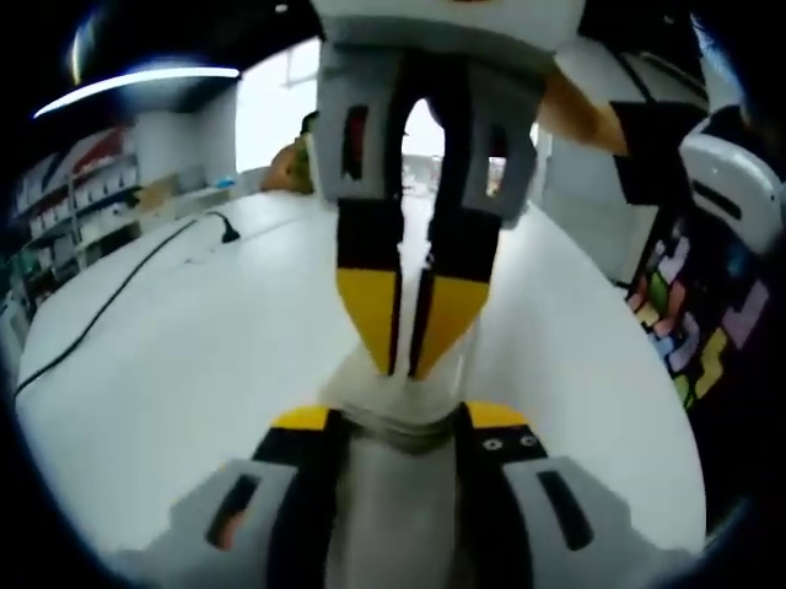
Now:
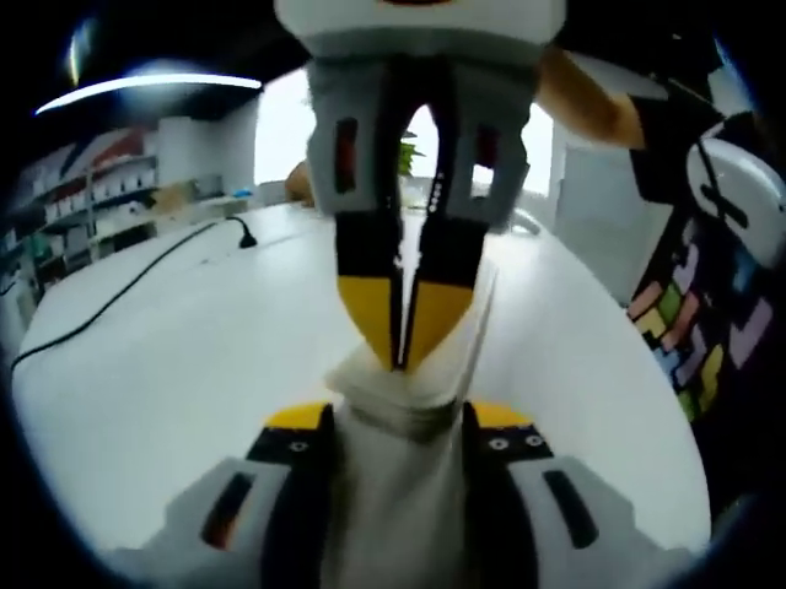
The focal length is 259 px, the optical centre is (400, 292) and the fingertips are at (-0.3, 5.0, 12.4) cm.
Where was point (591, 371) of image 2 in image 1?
[588, 360]
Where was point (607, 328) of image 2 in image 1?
[603, 316]
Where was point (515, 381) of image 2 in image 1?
[509, 373]
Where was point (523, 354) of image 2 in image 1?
[518, 343]
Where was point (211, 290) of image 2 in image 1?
[196, 292]
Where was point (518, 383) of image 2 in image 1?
[513, 375]
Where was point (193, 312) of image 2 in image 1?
[179, 318]
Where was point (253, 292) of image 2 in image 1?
[238, 291]
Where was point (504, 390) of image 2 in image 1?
[497, 384]
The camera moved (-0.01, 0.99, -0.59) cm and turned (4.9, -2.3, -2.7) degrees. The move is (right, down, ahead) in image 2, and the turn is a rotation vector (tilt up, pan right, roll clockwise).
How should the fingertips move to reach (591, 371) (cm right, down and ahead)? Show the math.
In image 1: (588, 360)
Lens distortion: too large to triangulate
Depth ≈ 14.9 cm
Right of the camera ≈ 14.4 cm
Down from the camera ≈ 5.9 cm
Offset = (right, down, depth) − fingertips = (14.4, 5.9, 14.9) − (-0.3, 5.0, 12.4) = (14.7, 0.9, 2.5) cm
Would the fingertips close on that exact spot? no
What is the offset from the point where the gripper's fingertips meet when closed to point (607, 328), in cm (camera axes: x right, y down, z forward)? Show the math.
In image 1: (603, 316)
Lens distortion: too large to triangulate
Depth ≈ 20.8 cm
Right of the camera ≈ 22.1 cm
Down from the camera ≈ 3.8 cm
Offset = (right, down, depth) − fingertips = (22.1, 3.8, 20.8) − (-0.3, 5.0, 12.4) = (22.4, -1.2, 8.4) cm
Would the fingertips close on that exact spot? no
